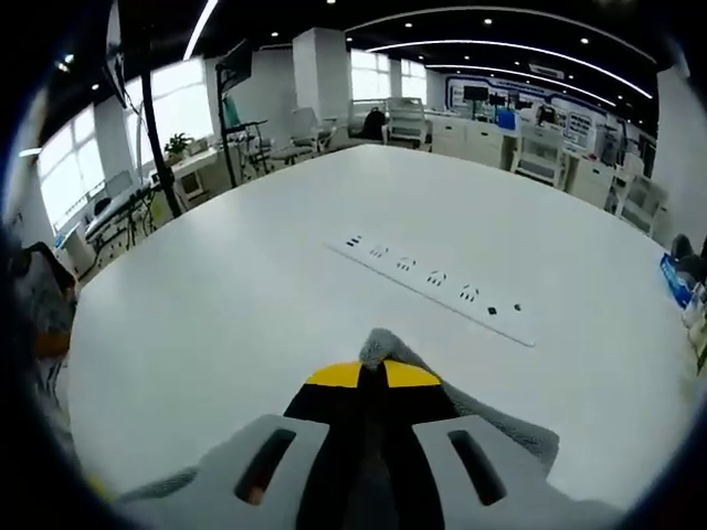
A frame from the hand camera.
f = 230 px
**What distance separates the point at (415, 93) from the camera? (Unit: mm) Digits only.**
5608

**What distance separates the point at (316, 148) from the camera? (Unit: mm) Digits only.**
2945

**What distance separates the point at (204, 367) from the camera? (Unit: mm) Digits only.**
171

**What distance separates the point at (519, 356) from the camera? (Unit: mm) Digits only.**
167

